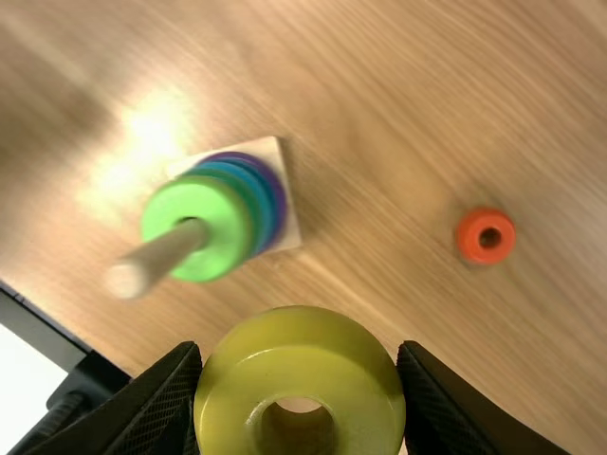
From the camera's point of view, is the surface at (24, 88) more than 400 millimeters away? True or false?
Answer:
False
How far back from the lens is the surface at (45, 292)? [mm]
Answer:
309
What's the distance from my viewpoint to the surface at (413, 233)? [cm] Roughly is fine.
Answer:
29
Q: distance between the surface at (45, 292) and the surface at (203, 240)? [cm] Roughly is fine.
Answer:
23
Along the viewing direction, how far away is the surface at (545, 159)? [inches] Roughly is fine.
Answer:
11
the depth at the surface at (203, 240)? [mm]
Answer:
166
